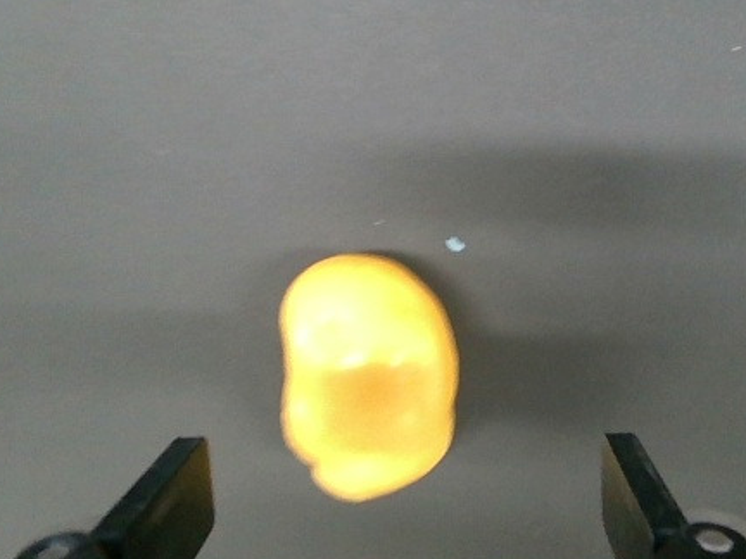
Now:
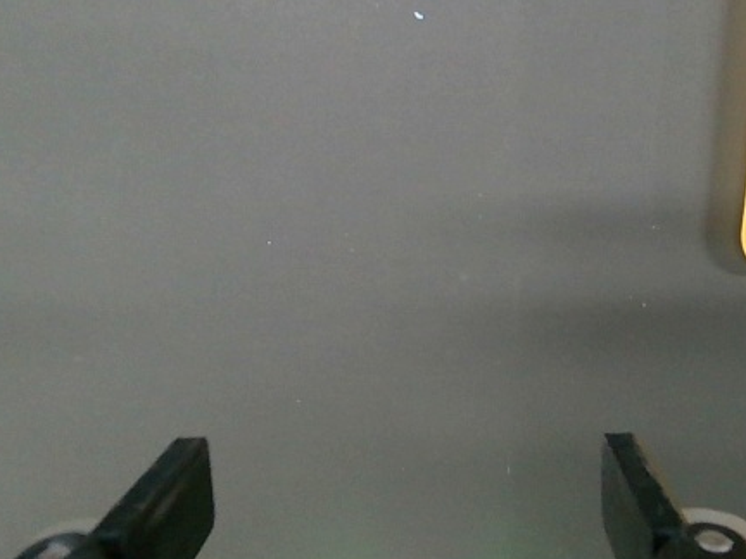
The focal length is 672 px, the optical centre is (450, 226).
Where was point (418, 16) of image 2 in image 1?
[453, 246]
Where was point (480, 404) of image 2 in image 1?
out of view
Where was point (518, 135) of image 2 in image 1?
hidden
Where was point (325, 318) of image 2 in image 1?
out of view
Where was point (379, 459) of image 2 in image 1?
out of view
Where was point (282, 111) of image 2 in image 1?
[190, 384]
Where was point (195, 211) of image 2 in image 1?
[31, 530]
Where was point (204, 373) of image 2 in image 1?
out of view
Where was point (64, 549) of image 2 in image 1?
on the gripper
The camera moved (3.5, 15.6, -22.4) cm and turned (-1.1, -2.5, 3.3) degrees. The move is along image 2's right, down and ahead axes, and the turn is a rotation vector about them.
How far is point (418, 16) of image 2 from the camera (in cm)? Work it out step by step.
In image 1: (453, 246)
Lens distortion: small
Corrected for the turn = (453, 246) rotated by (1.1, 2.5, -3.3) degrees = (483, 232)
Disparity in y = 232 - 16 = 216 px
Pixels from centre = 232 - 226 = 6 px
Depth = (focal length · move down - pixels from centre · move ahead) / disparity = (672 · 15.6 - 6 · (-22.4)) / 216 = (10483.2 - (-134.4)) / 216 = 10617.6 / 216 = 49.2 cm
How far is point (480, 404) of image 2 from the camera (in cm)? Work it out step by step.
In image 1: out of view, so can't triangulate
Estimated depth ≈ 57.6 cm
